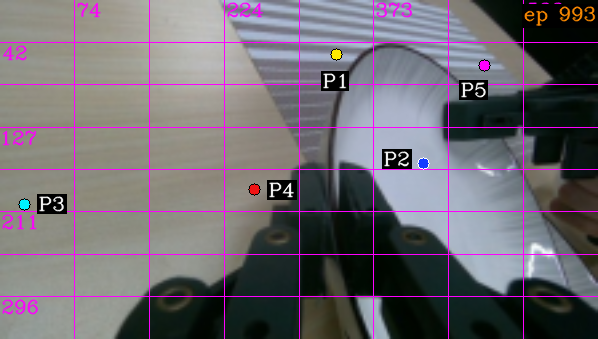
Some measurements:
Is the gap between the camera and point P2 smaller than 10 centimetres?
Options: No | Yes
No
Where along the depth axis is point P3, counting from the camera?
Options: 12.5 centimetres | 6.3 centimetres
12.5 centimetres
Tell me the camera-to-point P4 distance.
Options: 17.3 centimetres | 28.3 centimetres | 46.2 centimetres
17.3 centimetres
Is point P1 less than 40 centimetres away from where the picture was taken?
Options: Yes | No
Yes
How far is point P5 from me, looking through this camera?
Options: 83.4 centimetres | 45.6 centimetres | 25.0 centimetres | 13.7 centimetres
45.6 centimetres
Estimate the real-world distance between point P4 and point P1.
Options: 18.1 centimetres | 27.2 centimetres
18.1 centimetres
